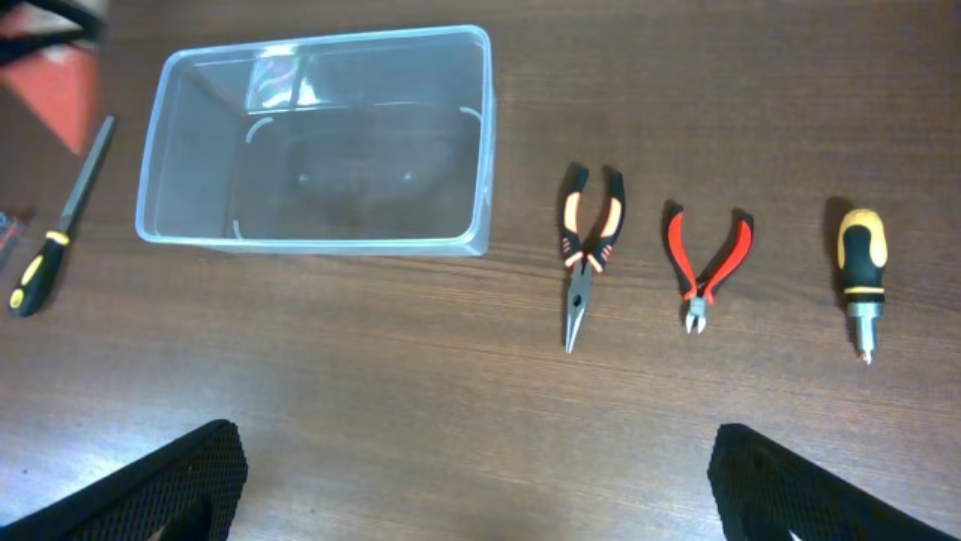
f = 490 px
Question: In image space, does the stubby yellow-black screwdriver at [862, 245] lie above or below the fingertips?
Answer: above

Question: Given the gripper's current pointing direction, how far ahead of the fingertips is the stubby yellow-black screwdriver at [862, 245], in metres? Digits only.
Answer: 0.281

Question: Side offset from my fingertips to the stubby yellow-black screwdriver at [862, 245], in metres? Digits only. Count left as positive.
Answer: -0.300

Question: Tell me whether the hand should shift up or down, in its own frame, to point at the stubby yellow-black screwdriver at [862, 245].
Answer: down

